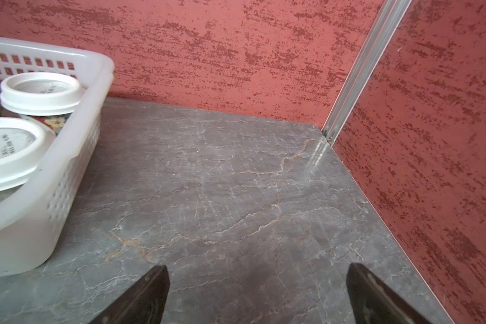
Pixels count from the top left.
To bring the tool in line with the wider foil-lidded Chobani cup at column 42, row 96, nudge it left.
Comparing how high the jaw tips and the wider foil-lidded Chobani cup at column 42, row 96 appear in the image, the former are lower.
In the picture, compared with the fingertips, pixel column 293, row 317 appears lower.
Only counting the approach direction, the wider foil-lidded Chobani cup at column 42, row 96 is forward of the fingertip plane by 15 centimetres.
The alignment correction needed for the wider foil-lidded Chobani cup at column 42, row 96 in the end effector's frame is 23 centimetres to the left and 6 centimetres up.
